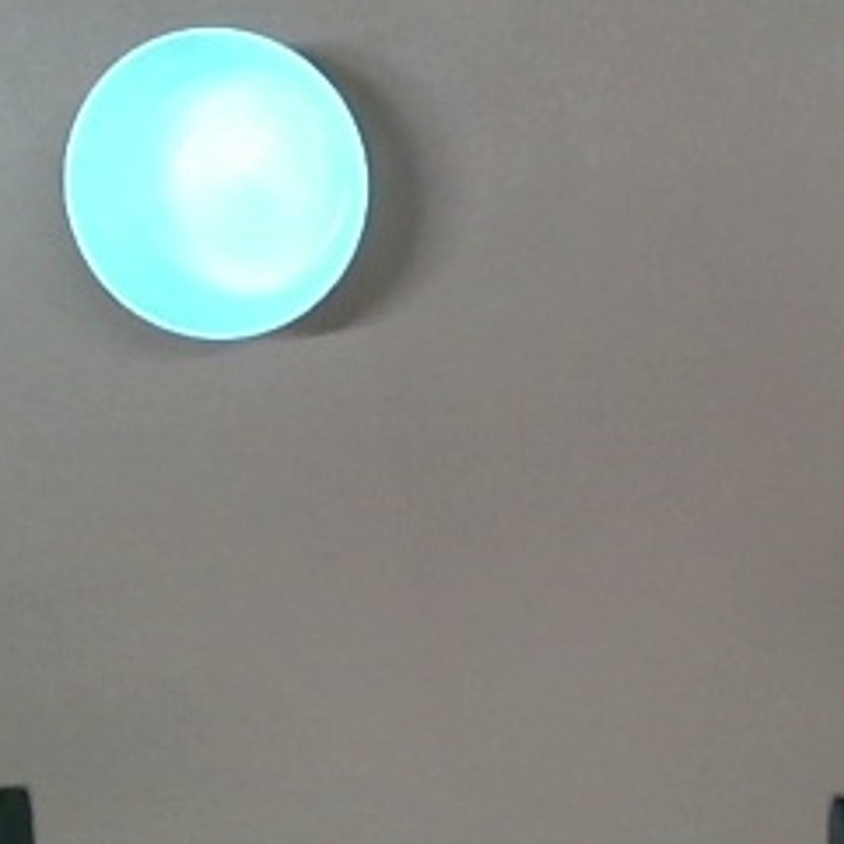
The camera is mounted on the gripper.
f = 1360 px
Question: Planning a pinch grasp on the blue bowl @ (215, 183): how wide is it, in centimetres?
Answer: 12.4

